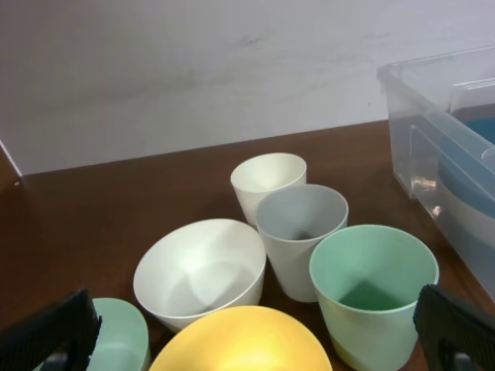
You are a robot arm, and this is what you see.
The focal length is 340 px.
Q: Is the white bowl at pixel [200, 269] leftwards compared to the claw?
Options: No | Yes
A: Yes
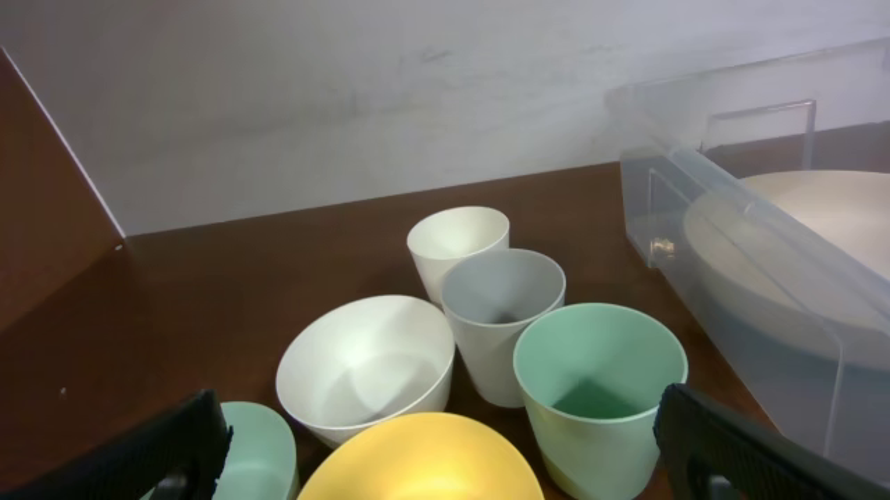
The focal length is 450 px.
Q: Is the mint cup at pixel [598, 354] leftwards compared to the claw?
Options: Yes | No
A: No
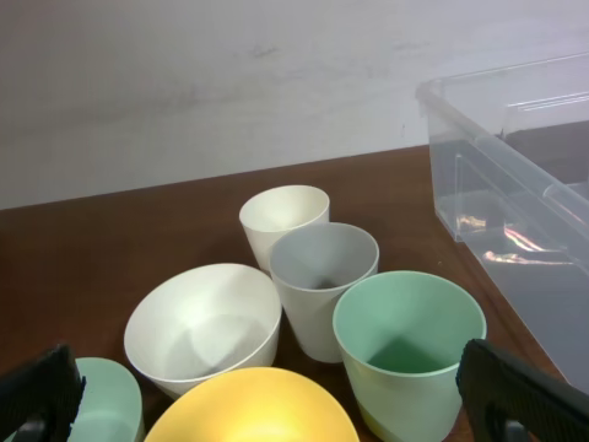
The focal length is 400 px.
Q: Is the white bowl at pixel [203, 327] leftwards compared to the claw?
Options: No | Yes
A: Yes
